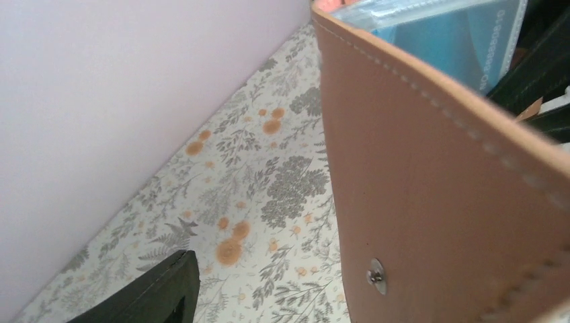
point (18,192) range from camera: 445 mm.
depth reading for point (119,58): 491 mm.
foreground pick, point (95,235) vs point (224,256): Point (224,256).
